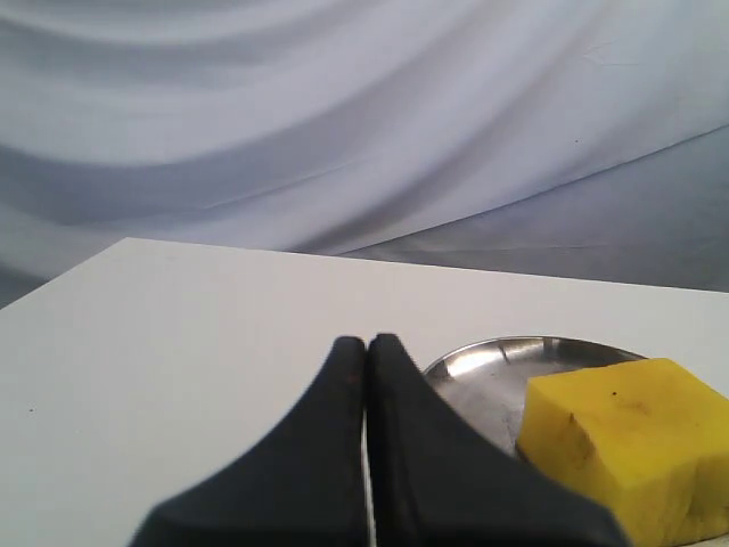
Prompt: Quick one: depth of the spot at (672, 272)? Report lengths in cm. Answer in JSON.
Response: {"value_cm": 124.8}

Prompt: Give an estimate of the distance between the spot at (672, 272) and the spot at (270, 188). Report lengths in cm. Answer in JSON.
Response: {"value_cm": 90.2}

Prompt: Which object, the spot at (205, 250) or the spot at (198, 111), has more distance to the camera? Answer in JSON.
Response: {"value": "spot at (198, 111)"}

